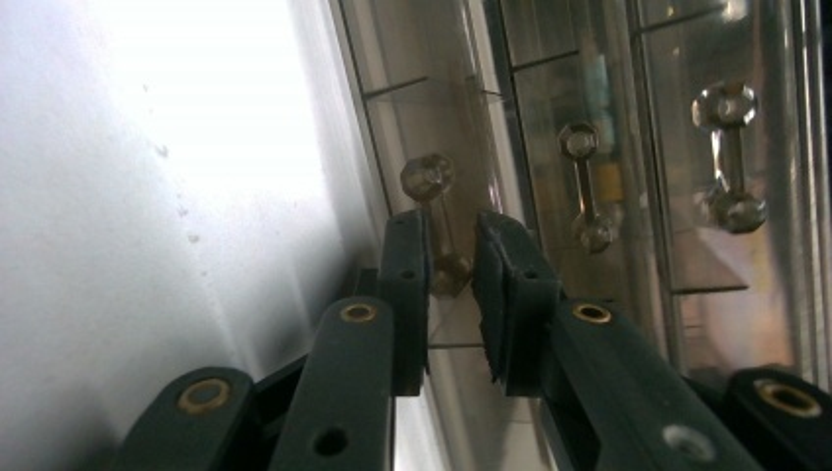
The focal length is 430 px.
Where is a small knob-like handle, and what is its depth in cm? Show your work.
Location: (723, 108)
Endpoints: (722, 83), (735, 231)
Size in pixels = √((735 − 722)² + (231 − 83)²) = 149 px
Actual size ≈ 3.8 cm
Distance from the camera = focal length × actual size ÷ size in pixels = 430 × 3.8 ÷ 149 = 11.0 cm
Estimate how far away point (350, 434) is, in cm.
4.7
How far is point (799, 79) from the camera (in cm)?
9.8
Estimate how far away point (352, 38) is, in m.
0.103
